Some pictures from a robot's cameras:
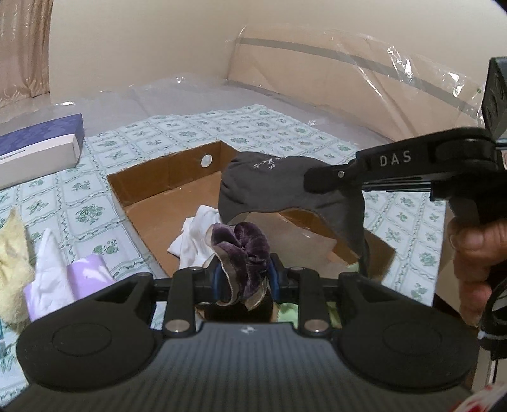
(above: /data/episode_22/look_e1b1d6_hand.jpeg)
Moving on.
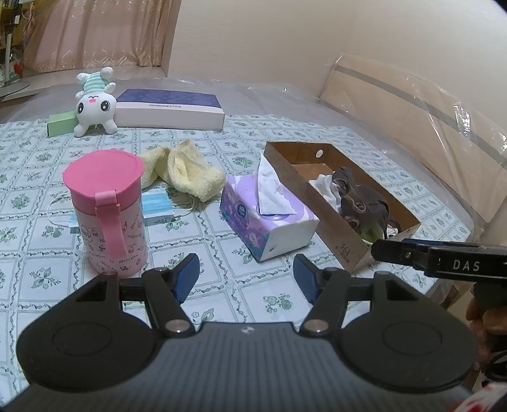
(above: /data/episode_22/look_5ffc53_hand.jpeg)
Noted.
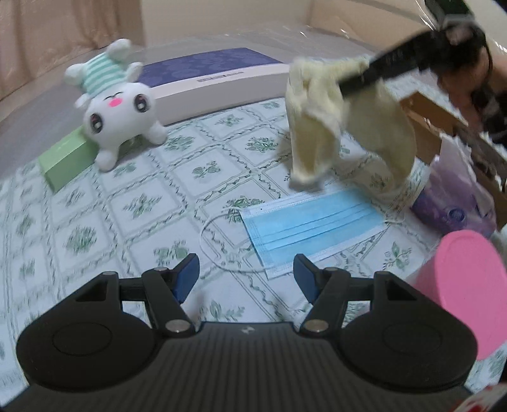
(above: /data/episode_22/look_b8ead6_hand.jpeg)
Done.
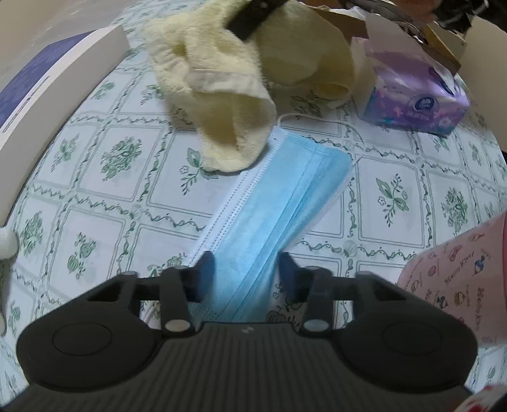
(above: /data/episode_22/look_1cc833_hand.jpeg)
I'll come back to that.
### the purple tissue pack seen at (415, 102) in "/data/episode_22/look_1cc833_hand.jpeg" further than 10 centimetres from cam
yes

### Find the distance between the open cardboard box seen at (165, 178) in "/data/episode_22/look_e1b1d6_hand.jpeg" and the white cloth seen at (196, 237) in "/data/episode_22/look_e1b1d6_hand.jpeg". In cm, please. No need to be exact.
The open cardboard box seen at (165, 178) in "/data/episode_22/look_e1b1d6_hand.jpeg" and the white cloth seen at (196, 237) in "/data/episode_22/look_e1b1d6_hand.jpeg" sit about 16 centimetres from each other.

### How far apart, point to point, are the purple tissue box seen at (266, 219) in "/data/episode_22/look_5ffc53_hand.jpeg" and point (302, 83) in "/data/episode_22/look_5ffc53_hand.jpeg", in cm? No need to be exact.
The straight-line distance between the purple tissue box seen at (266, 219) in "/data/episode_22/look_5ffc53_hand.jpeg" and point (302, 83) in "/data/episode_22/look_5ffc53_hand.jpeg" is 168 centimetres.

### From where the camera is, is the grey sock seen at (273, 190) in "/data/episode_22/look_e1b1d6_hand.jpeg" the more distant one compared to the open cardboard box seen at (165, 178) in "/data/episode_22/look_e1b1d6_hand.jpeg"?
no

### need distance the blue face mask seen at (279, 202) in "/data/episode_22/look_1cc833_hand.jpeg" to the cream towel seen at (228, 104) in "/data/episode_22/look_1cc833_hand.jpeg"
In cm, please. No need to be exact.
distance from the blue face mask seen at (279, 202) in "/data/episode_22/look_1cc833_hand.jpeg" to the cream towel seen at (228, 104) in "/data/episode_22/look_1cc833_hand.jpeg" is roughly 8 centimetres

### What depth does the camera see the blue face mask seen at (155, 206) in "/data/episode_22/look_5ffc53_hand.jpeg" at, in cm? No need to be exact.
Along the camera's viewing axis, the blue face mask seen at (155, 206) in "/data/episode_22/look_5ffc53_hand.jpeg" is 38 centimetres out.

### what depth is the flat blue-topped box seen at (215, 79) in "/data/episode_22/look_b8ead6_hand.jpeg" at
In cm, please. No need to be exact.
The flat blue-topped box seen at (215, 79) in "/data/episode_22/look_b8ead6_hand.jpeg" lies at roughly 41 centimetres from the camera.

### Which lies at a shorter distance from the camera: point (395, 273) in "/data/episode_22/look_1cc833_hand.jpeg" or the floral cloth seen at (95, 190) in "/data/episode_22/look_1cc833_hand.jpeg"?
Looking at point (395, 273) in "/data/episode_22/look_1cc833_hand.jpeg" and the floral cloth seen at (95, 190) in "/data/episode_22/look_1cc833_hand.jpeg", what sits nearer the lens is point (395, 273) in "/data/episode_22/look_1cc833_hand.jpeg".

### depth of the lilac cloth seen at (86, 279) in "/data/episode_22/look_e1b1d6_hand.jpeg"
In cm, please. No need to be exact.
The camera is separated from the lilac cloth seen at (86, 279) in "/data/episode_22/look_e1b1d6_hand.jpeg" by 16 centimetres.

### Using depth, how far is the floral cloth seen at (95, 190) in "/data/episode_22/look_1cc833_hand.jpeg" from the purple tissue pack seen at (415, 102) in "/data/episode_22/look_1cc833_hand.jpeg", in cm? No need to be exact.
Taking depth into account, the floral cloth seen at (95, 190) in "/data/episode_22/look_1cc833_hand.jpeg" and the purple tissue pack seen at (415, 102) in "/data/episode_22/look_1cc833_hand.jpeg" are 34 centimetres apart.

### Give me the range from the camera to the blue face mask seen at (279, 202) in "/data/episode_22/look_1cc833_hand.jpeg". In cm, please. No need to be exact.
The z-distance from the camera to the blue face mask seen at (279, 202) in "/data/episode_22/look_1cc833_hand.jpeg" is 17 centimetres.

